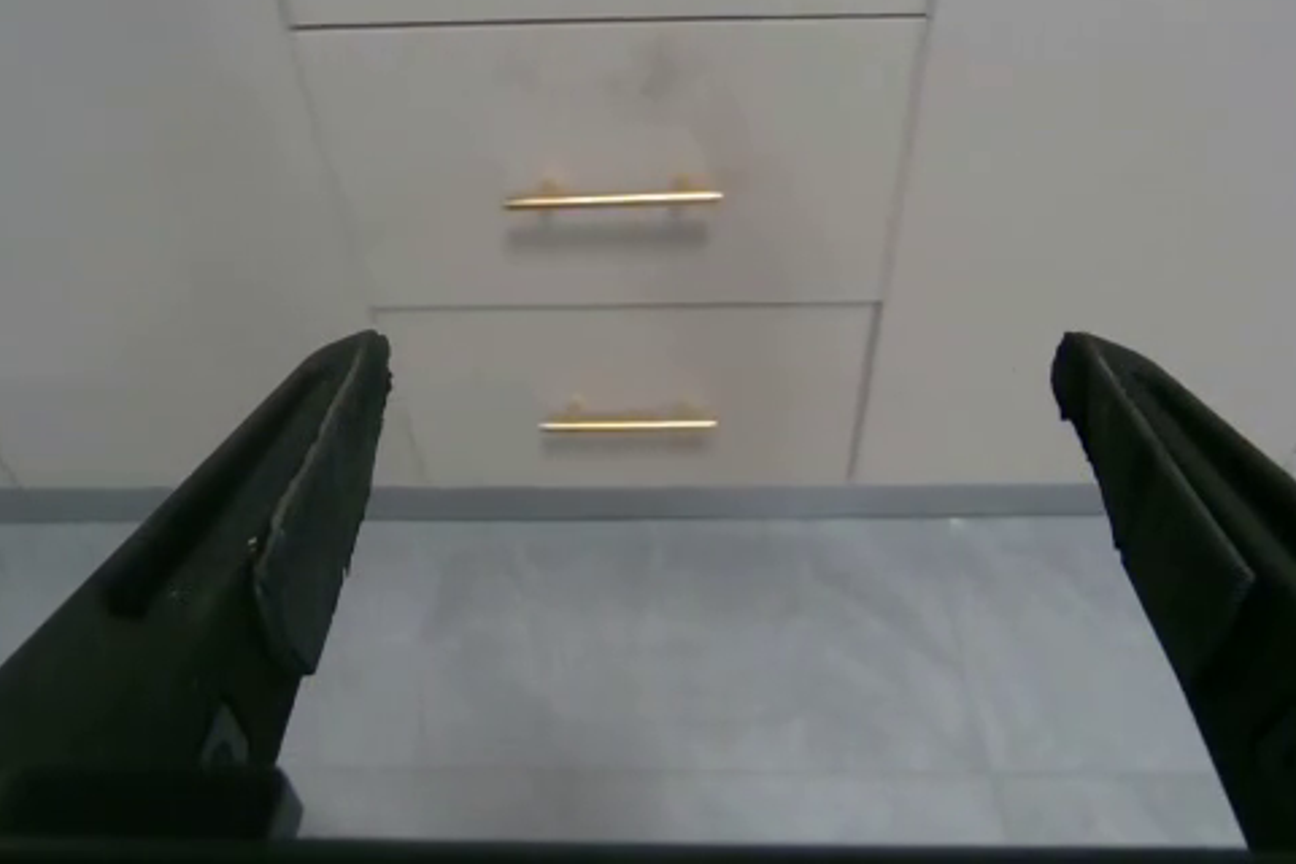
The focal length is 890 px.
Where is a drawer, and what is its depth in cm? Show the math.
Location: (749, 109)
Edge pixels: (335, 167), (896, 160)
Apparent size = √((896 - 335)² + (167 - 160)²) = 561 px
Physical size ≈ 40.2 cm
Distance = focal length · physical size / apparent size = 890 · 40.2 / 561 = 63.8 cm
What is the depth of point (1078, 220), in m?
0.666
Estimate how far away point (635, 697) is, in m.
0.774
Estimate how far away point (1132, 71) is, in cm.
58.5
